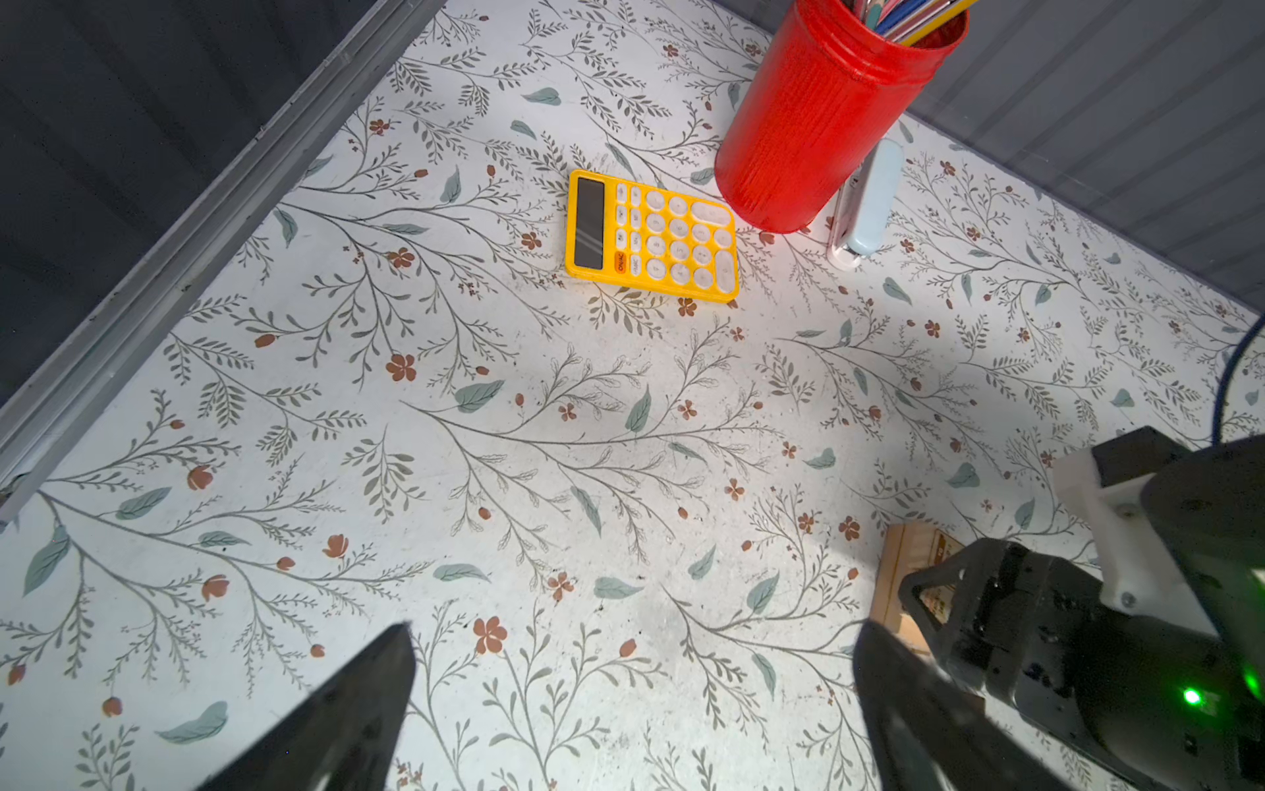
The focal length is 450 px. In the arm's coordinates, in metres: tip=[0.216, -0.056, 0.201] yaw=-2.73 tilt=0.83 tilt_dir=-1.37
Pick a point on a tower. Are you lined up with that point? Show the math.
Tower: at (903, 569)
Where the gripper would land if it went straight down: (557, 597)
Gap right in the image ≈ 0.231 m
Gap up in the image ≈ 0.013 m
Image right, in the arm's axes = (cos(yaw), sin(yaw)) = (cos(-2.73), sin(-2.73)) = (-0.916, -0.400)
Image up, in the arm's axes = (-sin(yaw), cos(yaw)) = (0.400, -0.916)
Move = gap right × image right + gap up × image up = 0.231 × (-0.916, -0.400) + 0.013 × (0.400, -0.916) = (-0.206, -0.104) m
Target = tip + move = (0.216, -0.056) + (-0.206, -0.104) = (0.010, -0.160) m
Distance to move = √((-0.206)² + (-0.104)²) = 0.231 m
Lined up (within 0.02 m)? 0.231 ≥ 0.02, so no
